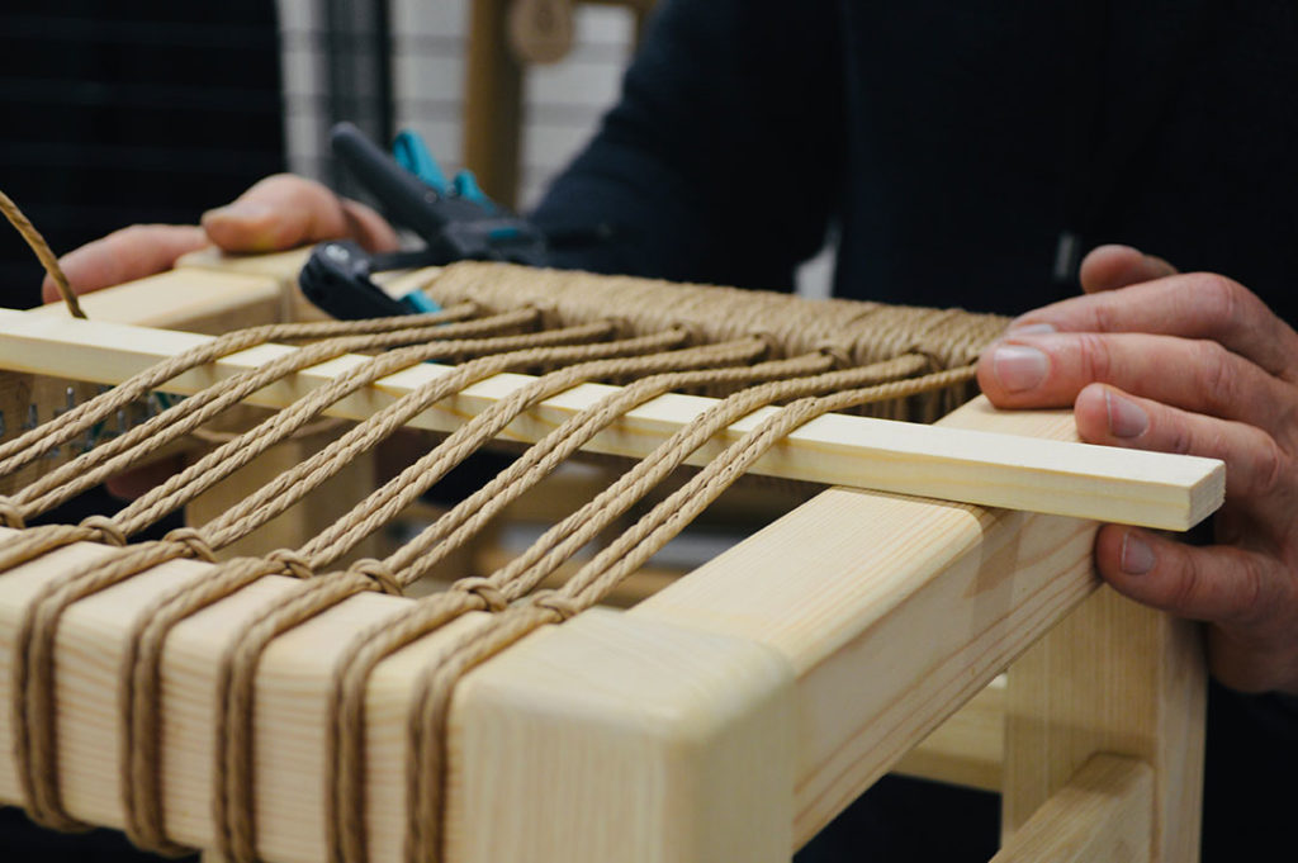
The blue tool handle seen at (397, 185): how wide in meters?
0.02 m
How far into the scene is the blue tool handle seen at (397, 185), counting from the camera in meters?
0.89 m
